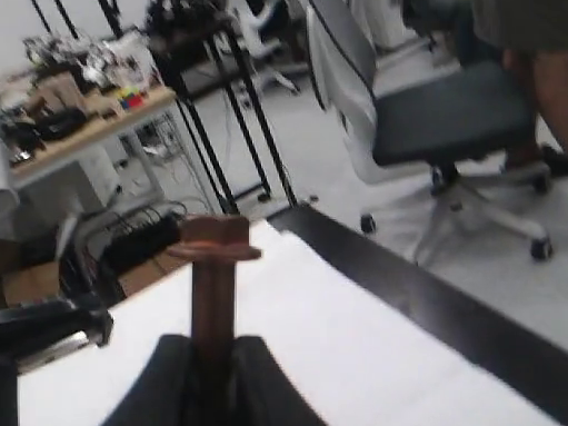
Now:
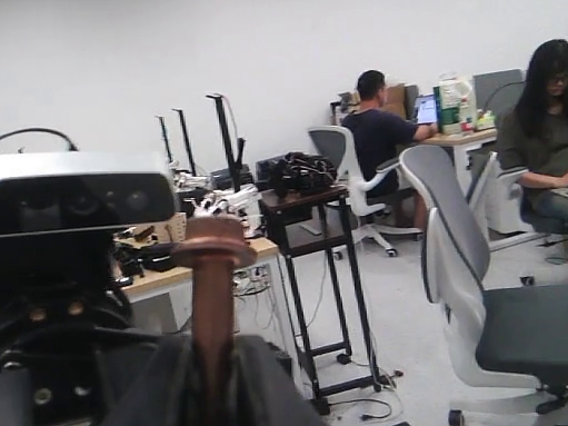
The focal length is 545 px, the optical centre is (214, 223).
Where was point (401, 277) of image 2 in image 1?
[306, 113]
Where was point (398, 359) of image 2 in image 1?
[312, 186]
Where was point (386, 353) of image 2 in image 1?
[300, 182]
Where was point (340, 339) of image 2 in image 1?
[258, 180]
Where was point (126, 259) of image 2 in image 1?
[23, 136]
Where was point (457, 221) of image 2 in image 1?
[340, 26]
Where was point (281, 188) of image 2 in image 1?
[166, 28]
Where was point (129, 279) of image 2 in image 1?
[31, 155]
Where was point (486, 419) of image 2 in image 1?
[393, 217]
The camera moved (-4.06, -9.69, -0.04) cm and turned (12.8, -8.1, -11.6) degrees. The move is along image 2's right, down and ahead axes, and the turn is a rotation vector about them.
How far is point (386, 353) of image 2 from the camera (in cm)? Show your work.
Match in image 1: (300, 182)
Lens distortion: small
Corrected for the turn = (300, 182) rotated by (-12.8, 8.1, 11.6) degrees = (377, 332)
Parallax in y = 332 - 353 = -21 px
Pixels from centre = 332 - 223 = 109 px
Depth = (focal length * move down - pixels from centre * move ahead) / parallax = (545 * (-9.69) - 109 * (-0.04)) / (-21) = (-5281.05 - (-4.36)) / (-21) = -5276.69 / (-21) = 251.3 cm
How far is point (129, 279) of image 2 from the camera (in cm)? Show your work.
Match in image 1: (31, 155)
Lens distortion: small
Corrected for the turn = (31, 155) rotated by (-12.8, 8.1, 11.6) degrees = (119, 251)
Parallax in y = 251 - 279 = -28 px
Pixels from centre = 251 - 223 = 28 px
Depth = (focal length * move down - pixels from centre * move ahead) / parallax = (545 * (-9.69) - 28 * (-0.04)) / (-28) = (-5281.05 - (-1.12)) / (-28) = -5279.93 / (-28) = 188.6 cm
